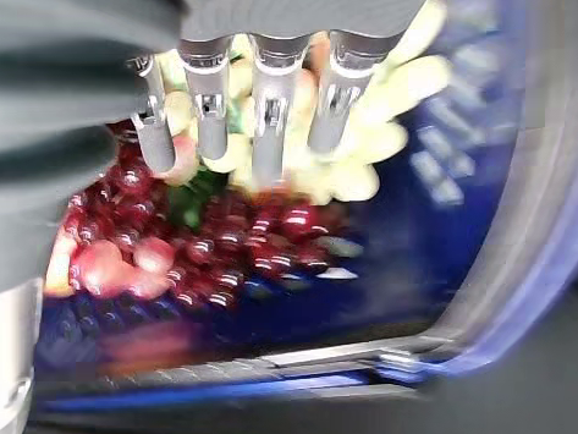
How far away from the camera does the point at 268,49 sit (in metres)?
0.113

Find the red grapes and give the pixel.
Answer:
(226, 237)

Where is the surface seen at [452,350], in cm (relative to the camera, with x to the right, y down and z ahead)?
(9.2, 7.7, 23.3)

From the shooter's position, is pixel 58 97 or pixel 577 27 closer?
pixel 58 97

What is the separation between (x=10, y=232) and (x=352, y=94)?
0.115 m

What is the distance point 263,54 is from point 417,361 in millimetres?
198

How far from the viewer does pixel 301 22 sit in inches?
3.18

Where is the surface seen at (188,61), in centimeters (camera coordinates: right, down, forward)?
(-3.1, -4.8, 12.0)

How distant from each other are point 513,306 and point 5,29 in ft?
0.795

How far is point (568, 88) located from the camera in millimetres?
172

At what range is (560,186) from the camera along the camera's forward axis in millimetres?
188

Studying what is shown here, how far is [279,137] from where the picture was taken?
15.8 centimetres

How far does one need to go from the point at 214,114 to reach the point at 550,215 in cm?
15.8

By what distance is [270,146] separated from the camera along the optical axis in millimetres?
160

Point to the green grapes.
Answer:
(374, 139)

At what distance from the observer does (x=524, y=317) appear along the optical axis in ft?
0.728

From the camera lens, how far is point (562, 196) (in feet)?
0.619

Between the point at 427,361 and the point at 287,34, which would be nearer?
the point at 287,34

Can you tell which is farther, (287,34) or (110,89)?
(287,34)
